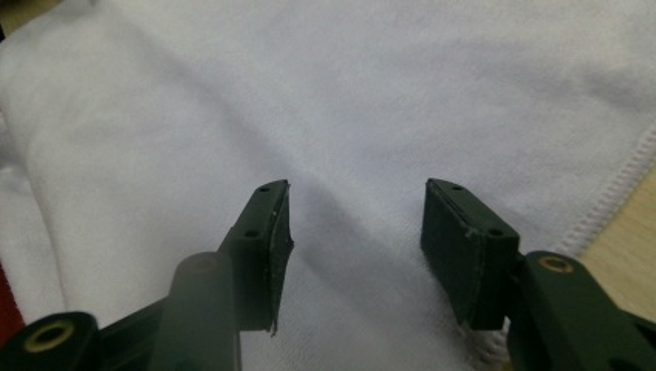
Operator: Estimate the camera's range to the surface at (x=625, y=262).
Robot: About 11.0 cm from the camera.
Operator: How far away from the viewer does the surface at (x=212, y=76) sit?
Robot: It's 18.8 cm away.
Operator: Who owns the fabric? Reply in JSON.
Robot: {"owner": null, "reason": "can't tell from the photo"}
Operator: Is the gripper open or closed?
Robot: It's open.
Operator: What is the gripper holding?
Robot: Nothing is held between its jaws, though they are right by the white fabric and may be touching it.
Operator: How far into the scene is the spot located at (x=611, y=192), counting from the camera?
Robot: Depth: 11.9 cm.
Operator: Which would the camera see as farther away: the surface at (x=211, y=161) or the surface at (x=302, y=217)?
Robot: The surface at (x=211, y=161).
